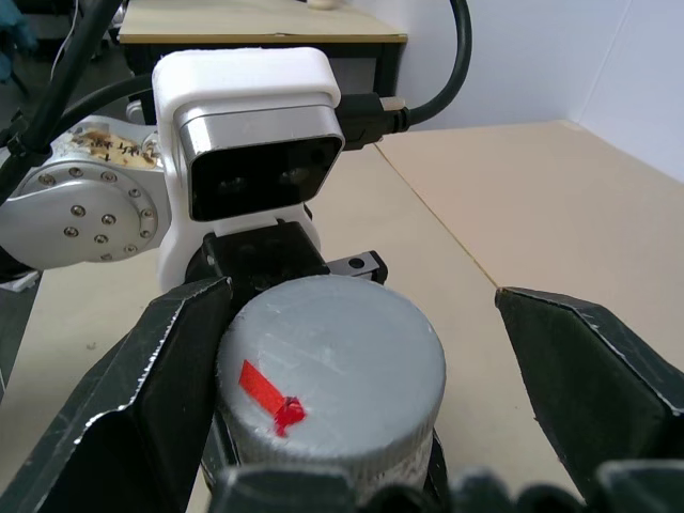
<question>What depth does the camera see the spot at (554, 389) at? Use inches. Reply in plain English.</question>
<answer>3.1 in.</answer>
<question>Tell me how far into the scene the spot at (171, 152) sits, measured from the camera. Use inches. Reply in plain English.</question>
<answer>Approximately 4.6 in.</answer>
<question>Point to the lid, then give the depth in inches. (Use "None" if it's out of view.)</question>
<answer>(330, 369), 3.2 in</answer>
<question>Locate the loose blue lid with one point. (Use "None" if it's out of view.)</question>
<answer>None</answer>
